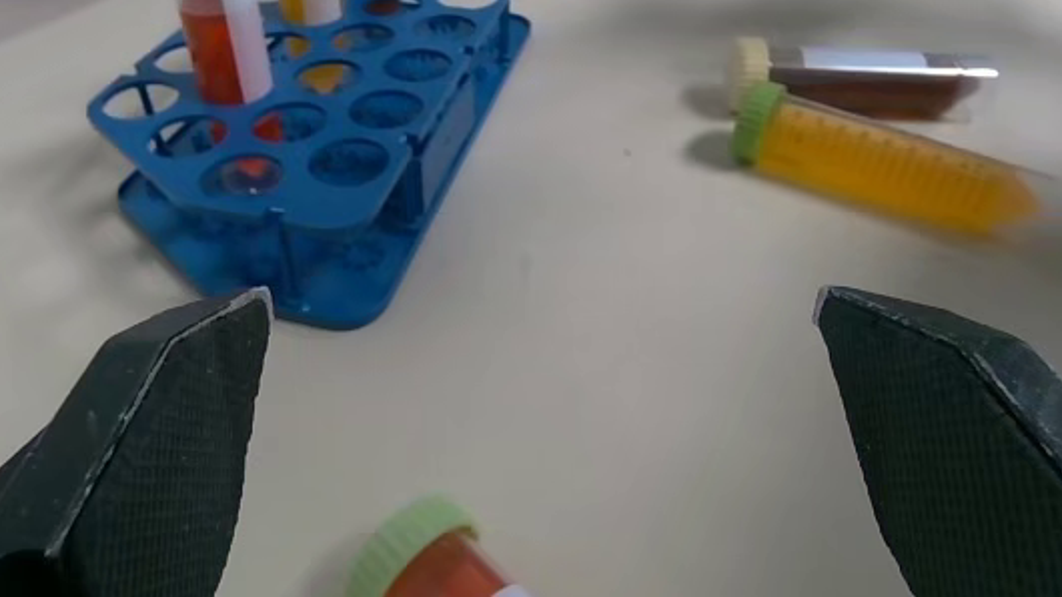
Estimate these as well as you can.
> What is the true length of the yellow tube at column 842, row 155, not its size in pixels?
approx. 0.110 meters
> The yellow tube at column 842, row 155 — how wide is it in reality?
approx. 0.031 meters
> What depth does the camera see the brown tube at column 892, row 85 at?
approx. 0.351 meters
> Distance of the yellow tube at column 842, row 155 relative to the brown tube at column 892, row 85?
approx. 0.069 meters
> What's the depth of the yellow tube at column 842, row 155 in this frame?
approx. 0.310 meters
